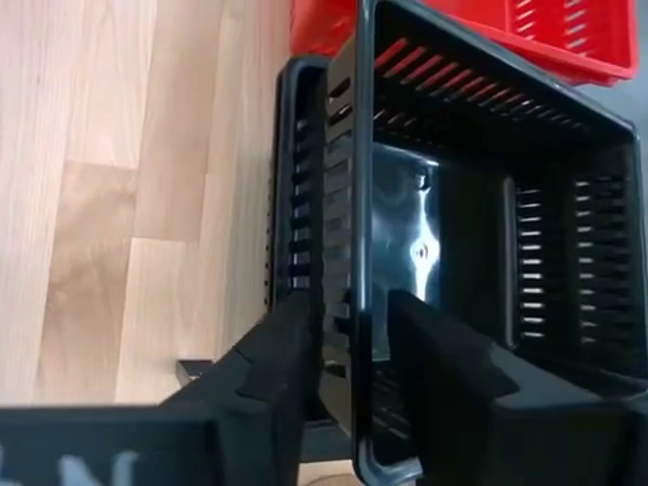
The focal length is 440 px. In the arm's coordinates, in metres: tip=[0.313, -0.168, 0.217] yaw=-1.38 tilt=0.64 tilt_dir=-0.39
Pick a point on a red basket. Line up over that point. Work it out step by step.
Red basket: pixel (570, 20)
Where the gripper would land: (349, 318)
Gap right in the image ~ 0.248 m
Gap up in the image ~ 0.225 m
Image right, in the arm's axes = (cos(yaw), sin(yaw)) = (cos(-1.38), sin(-1.38)) = (0.190, -0.982)
Image up, in the arm's axes = (-sin(yaw), cos(yaw)) = (0.982, 0.190)
Move = gap right * image right + gap up * image up = 0.248 * (0.190, -0.982) + 0.225 * (0.982, 0.190) = (0.268, -0.201) m
New position = tip + move = (0.313, -0.168) + (0.268, -0.201) = (0.581, -0.369) m
Distance to move = sqrt(0.268**2 + (-0.201)**2) = 0.335 m
Lined up already (within 0.02 m)? 0.335 >= 0.02, so no
